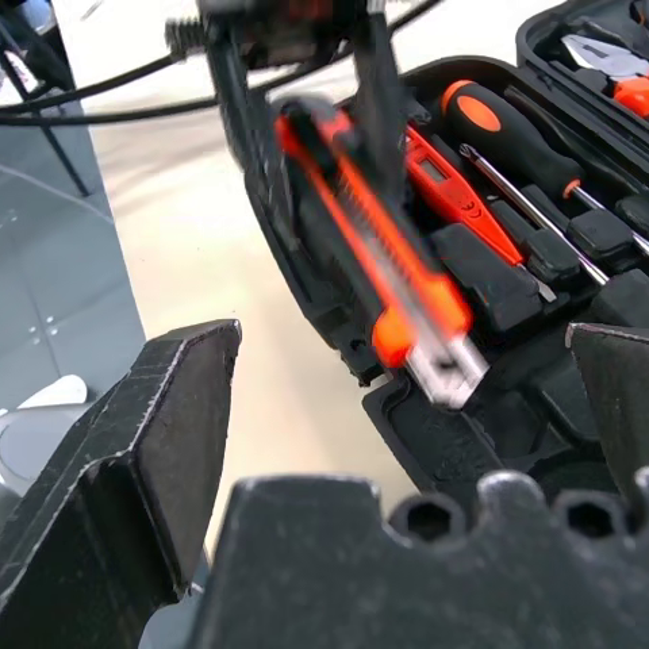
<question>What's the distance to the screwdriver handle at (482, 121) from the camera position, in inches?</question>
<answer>About 9.5 in.</answer>
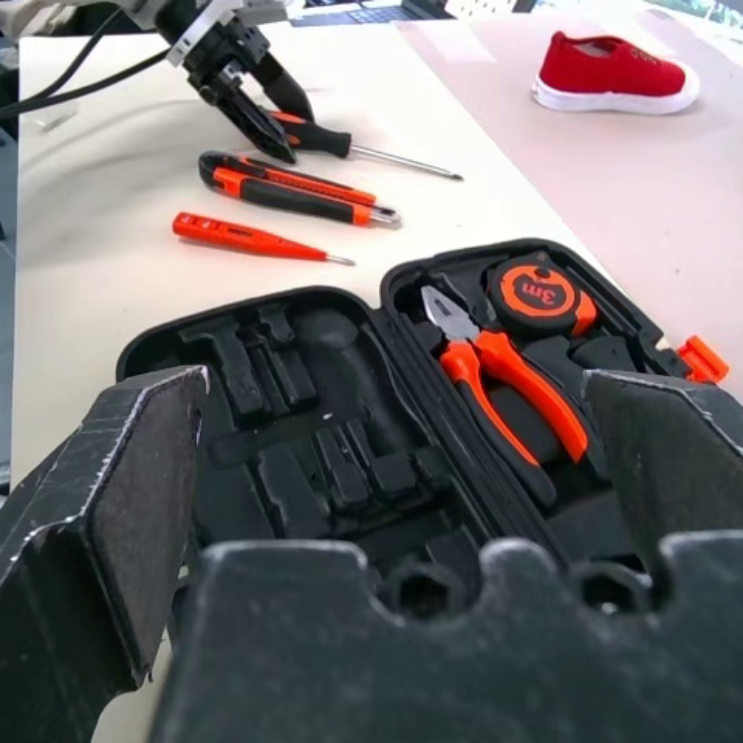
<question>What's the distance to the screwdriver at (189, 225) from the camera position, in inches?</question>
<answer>About 16.1 in.</answer>
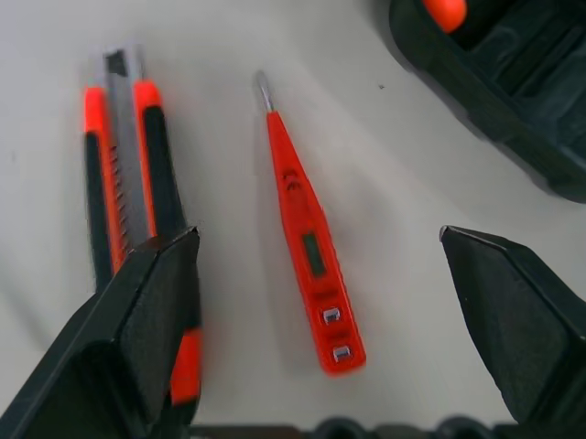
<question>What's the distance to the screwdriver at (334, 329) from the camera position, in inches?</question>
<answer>About 5.2 in.</answer>
